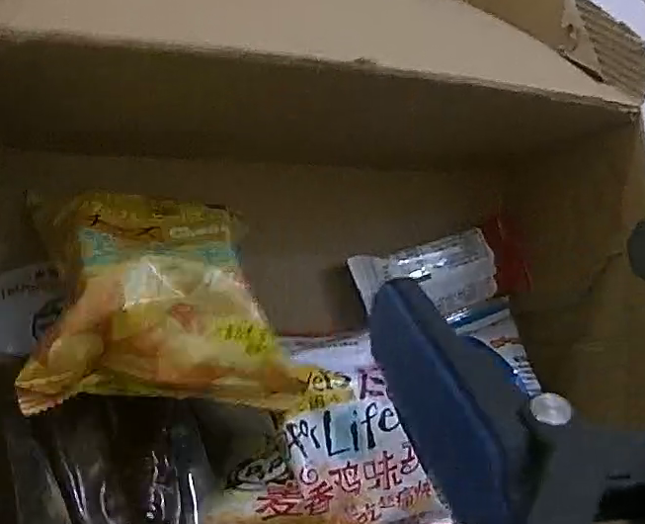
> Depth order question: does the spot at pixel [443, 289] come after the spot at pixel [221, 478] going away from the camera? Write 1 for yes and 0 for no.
1
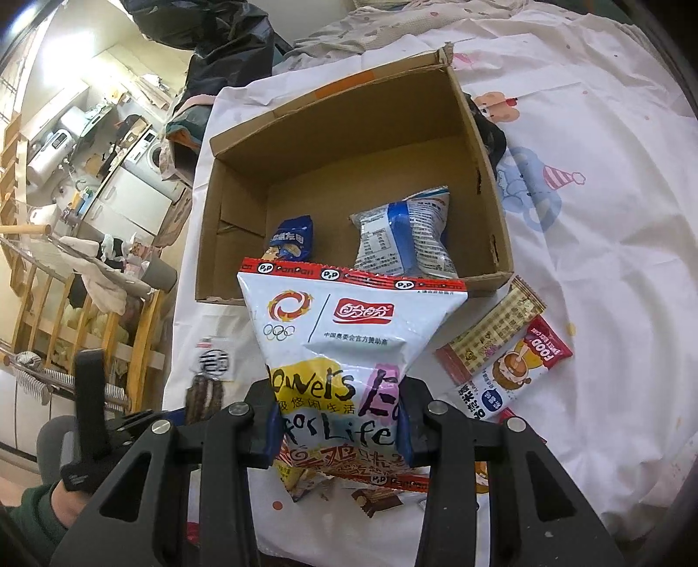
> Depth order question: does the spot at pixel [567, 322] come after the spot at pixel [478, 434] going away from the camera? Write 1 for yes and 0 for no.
1
